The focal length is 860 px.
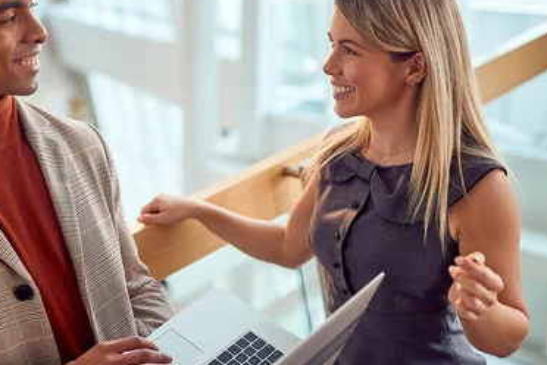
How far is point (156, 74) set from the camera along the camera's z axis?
7.67m

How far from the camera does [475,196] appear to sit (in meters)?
1.61

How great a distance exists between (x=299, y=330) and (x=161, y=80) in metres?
5.62

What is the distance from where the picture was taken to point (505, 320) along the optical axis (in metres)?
1.54

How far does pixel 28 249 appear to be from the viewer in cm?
136

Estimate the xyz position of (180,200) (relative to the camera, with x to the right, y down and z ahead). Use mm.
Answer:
(-203, 40, 1859)

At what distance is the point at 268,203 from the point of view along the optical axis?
2.13 metres

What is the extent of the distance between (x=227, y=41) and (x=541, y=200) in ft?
14.3

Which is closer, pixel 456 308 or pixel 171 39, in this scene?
pixel 456 308

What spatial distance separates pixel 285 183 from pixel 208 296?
0.67m

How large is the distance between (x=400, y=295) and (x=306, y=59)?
15.4 ft

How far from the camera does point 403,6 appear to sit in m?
1.60

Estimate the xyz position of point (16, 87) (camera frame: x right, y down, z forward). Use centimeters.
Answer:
(-40, -15, 131)

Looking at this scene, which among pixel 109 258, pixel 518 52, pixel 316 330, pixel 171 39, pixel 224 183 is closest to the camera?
pixel 316 330

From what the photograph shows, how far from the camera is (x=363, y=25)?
1606mm

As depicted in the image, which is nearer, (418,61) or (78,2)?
(418,61)

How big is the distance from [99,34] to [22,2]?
710 centimetres

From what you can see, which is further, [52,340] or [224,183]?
[224,183]

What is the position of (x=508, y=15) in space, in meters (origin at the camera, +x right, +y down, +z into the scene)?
(1.36, -0.97, 5.14)

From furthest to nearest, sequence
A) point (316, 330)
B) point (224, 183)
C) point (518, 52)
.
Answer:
point (518, 52)
point (224, 183)
point (316, 330)

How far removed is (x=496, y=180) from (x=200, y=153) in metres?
4.72

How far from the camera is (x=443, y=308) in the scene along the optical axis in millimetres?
1712

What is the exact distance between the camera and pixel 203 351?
4.81ft
